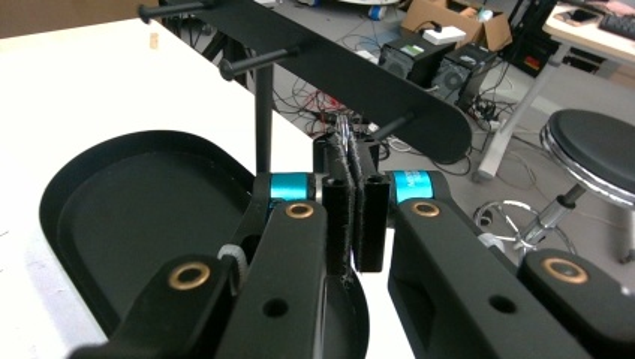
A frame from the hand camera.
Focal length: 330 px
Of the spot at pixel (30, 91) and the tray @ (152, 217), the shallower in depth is the tray @ (152, 217).
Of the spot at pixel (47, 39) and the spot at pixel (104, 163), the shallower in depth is the spot at pixel (104, 163).
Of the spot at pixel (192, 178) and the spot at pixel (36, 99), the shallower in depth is the spot at pixel (192, 178).
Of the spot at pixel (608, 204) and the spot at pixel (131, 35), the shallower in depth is the spot at pixel (131, 35).
